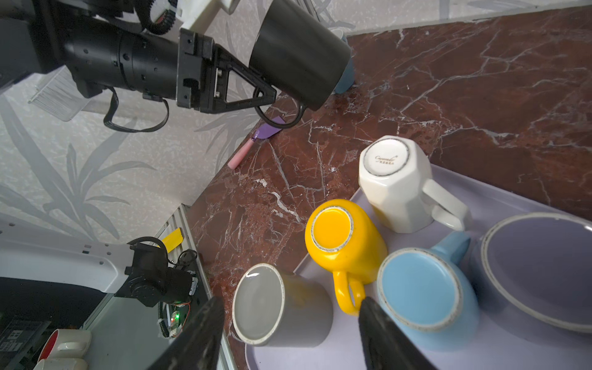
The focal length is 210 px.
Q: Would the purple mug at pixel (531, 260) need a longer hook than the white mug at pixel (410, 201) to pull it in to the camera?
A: No
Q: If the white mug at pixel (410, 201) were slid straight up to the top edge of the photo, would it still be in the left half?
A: No
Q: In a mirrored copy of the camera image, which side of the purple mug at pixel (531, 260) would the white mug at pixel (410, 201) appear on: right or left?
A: Right
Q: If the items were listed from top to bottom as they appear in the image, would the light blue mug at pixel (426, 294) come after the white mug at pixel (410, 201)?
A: Yes
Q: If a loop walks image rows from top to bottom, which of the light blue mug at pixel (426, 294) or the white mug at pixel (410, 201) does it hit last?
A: The light blue mug
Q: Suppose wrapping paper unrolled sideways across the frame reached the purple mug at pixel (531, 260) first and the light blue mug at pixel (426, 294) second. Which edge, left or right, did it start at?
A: Right
